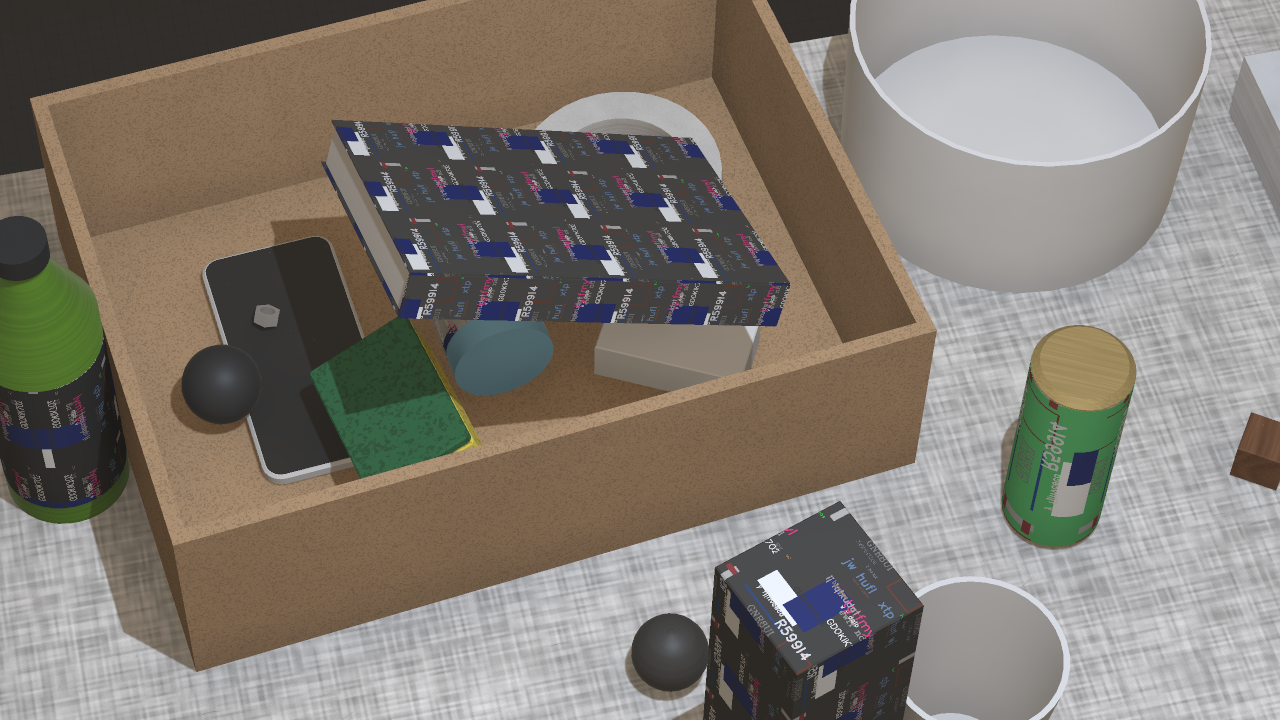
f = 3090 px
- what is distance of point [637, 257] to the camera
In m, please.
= 1.55
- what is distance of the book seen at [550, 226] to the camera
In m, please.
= 1.55
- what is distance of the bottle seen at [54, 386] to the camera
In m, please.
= 1.54
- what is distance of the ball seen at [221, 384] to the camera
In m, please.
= 1.64
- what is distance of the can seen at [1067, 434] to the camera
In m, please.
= 1.55
